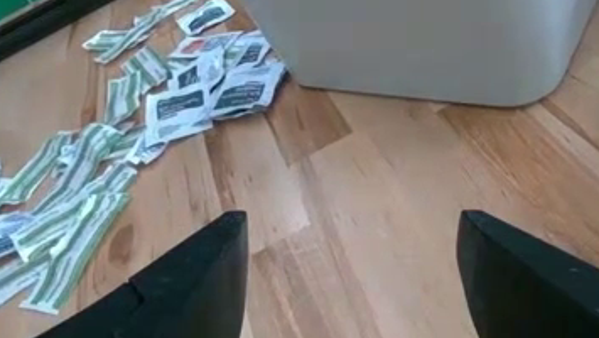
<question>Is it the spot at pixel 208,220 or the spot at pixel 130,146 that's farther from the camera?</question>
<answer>the spot at pixel 130,146</answer>
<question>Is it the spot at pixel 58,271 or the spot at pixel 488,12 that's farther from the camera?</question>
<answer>the spot at pixel 58,271</answer>
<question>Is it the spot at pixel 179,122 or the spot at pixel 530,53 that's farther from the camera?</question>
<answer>the spot at pixel 179,122</answer>
